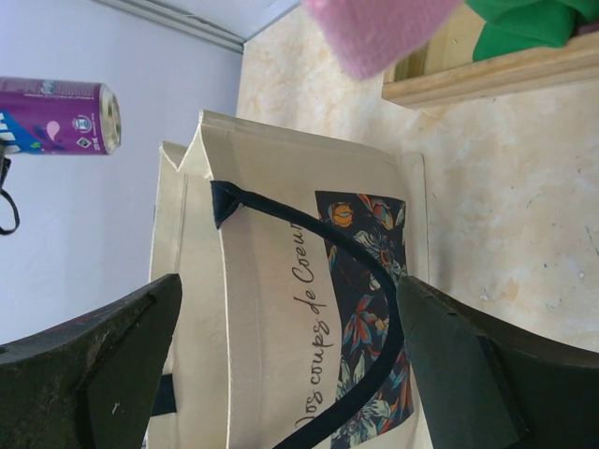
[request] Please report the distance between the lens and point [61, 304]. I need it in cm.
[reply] 77.3
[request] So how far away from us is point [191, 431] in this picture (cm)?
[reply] 37.0
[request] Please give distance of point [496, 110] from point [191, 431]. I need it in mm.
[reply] 442
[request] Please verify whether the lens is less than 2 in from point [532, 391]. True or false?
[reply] False
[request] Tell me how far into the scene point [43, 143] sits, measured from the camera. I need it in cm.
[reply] 31.2
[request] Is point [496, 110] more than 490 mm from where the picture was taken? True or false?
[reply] False
